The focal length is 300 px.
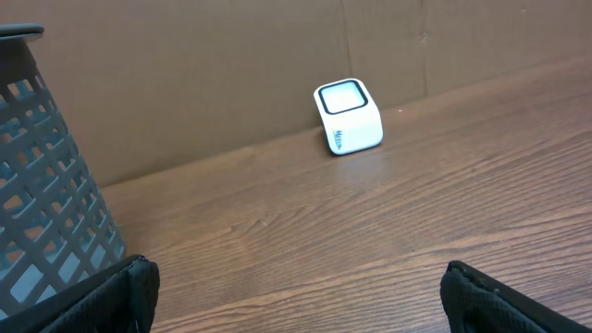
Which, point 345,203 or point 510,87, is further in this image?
point 510,87

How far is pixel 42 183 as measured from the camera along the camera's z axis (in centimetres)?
24.8

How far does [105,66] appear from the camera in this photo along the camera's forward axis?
561 millimetres

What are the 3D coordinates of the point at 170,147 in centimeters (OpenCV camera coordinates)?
(-27.4, -4.4, 64.7)

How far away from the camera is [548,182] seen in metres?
0.34

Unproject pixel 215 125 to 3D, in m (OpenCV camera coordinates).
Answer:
(-0.171, -0.089, 0.629)

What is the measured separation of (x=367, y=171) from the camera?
1.467ft

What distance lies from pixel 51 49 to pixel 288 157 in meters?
0.47

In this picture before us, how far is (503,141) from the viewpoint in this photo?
0.43 meters

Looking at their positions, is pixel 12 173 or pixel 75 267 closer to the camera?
pixel 12 173

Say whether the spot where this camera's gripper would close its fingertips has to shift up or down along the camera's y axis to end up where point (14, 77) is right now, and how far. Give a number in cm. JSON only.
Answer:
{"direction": "up", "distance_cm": 10.7}

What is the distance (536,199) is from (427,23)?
0.39 meters

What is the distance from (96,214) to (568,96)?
70.5 centimetres

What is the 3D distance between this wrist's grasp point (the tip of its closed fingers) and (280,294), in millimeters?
225

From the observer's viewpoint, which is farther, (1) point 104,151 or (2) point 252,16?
(1) point 104,151

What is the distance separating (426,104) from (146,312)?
617mm

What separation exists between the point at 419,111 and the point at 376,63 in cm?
12.5

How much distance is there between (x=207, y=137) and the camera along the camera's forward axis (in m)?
0.64

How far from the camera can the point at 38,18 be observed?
0.52 metres

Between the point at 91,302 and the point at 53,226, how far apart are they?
0.781 feet

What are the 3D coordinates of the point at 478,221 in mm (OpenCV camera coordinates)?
(191, 57, 315)

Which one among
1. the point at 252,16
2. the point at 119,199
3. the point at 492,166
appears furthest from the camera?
the point at 119,199

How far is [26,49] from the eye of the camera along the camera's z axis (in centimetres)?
25.5

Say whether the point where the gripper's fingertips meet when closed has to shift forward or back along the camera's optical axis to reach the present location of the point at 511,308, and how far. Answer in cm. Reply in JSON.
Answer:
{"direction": "back", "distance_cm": 2.9}

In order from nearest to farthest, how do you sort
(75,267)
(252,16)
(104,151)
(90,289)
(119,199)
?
(90,289), (75,267), (252,16), (119,199), (104,151)

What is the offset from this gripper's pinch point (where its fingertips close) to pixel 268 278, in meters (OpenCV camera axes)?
(-0.030, 0.085, 0.225)

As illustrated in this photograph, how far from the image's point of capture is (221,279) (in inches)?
13.22
